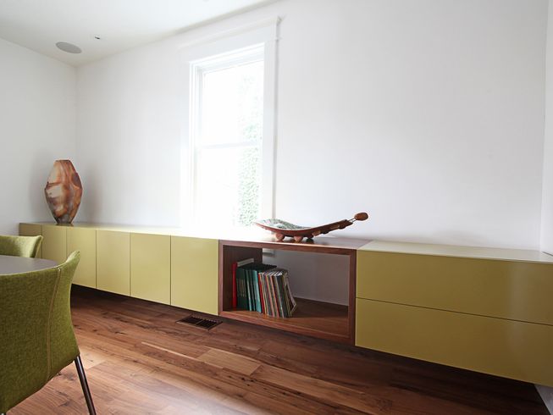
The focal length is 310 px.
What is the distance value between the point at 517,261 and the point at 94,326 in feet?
9.67

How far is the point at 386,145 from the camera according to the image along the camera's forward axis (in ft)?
7.31

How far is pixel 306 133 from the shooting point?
2.53m

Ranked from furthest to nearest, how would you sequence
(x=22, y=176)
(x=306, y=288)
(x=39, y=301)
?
(x=22, y=176), (x=306, y=288), (x=39, y=301)

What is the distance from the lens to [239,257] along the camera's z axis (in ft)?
7.98

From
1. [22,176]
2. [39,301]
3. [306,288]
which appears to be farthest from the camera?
[22,176]

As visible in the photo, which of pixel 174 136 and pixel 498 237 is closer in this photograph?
pixel 498 237

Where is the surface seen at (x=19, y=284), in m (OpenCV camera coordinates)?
(-0.77, 0.23, 0.96)

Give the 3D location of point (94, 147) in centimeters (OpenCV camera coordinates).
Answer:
(-225, -74, 390)

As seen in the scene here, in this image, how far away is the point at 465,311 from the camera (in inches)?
60.4

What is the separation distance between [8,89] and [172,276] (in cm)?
295

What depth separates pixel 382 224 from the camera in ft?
7.35

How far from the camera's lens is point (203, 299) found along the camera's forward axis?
2333 millimetres

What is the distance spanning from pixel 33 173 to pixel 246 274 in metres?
3.09

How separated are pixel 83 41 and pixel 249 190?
2.50 meters

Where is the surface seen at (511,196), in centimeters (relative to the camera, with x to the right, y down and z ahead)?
(145, -7, 188)

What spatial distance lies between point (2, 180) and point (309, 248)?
3.55 meters

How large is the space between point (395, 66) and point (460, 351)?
1.85 m

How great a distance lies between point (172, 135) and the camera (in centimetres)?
326

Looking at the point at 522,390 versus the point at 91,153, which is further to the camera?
the point at 91,153

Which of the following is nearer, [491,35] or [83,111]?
[491,35]

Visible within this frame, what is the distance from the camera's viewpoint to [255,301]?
7.40 feet

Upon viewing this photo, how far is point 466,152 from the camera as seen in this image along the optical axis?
6.54 ft
